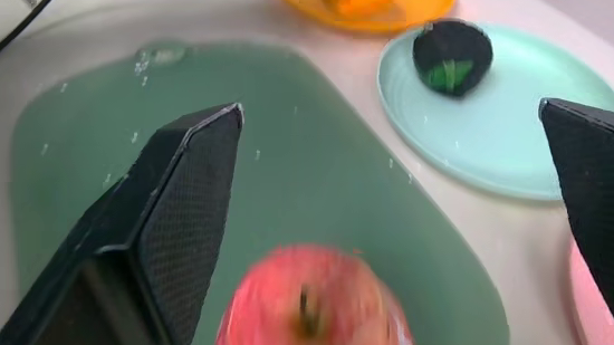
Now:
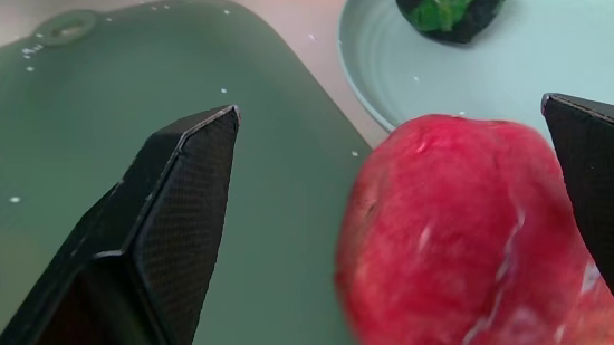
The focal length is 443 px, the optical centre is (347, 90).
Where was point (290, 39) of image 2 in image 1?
[336, 81]
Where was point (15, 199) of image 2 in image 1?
hidden
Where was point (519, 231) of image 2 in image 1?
moved
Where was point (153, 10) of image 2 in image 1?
[229, 47]
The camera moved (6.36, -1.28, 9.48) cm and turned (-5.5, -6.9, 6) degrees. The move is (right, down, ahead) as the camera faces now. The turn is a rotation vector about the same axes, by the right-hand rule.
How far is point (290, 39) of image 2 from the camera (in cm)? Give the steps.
In image 1: (336, 81)
Lens distortion: small
With the camera's turn undone = (336, 81) rotated by (5.5, 6.9, -6) degrees = (386, 37)
Disparity in x = 386 - 290 = 96 px
Pixels from centre = 386 - 347 = 39 px
Depth = (focal length * move right - pixels from centre * move ahead) / disparity = (443 * 6.36 - 39 * 9.48) / 96 = (2817.48 - 369.72) / 96 = 2447.76 / 96 = 25.5 cm
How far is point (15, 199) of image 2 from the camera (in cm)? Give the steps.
In image 1: hidden, so can't triangulate
Estimated depth: about 18.3 cm
